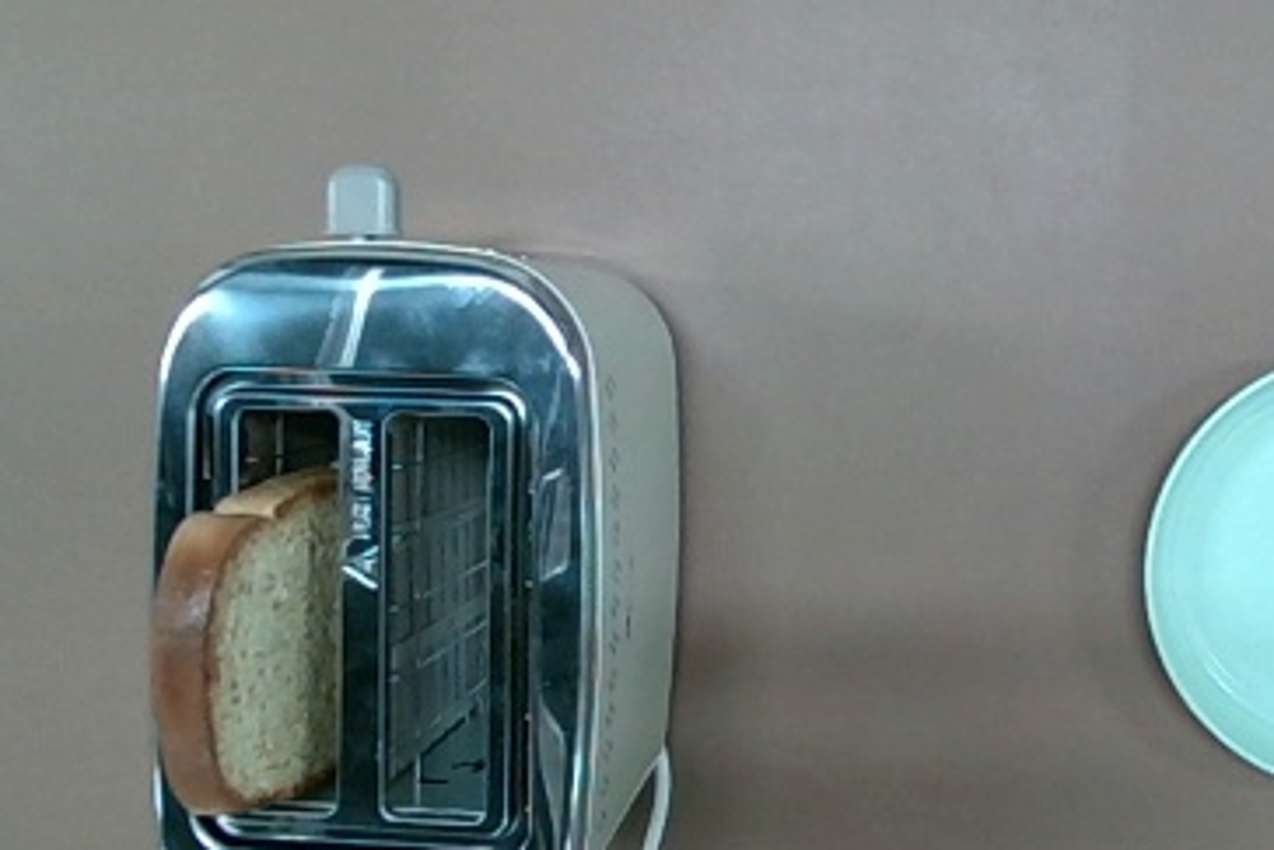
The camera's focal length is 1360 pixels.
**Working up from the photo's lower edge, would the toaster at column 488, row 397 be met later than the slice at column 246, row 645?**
yes

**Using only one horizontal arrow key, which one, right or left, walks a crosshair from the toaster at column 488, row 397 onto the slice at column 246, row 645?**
left

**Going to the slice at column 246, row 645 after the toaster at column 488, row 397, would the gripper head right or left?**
left

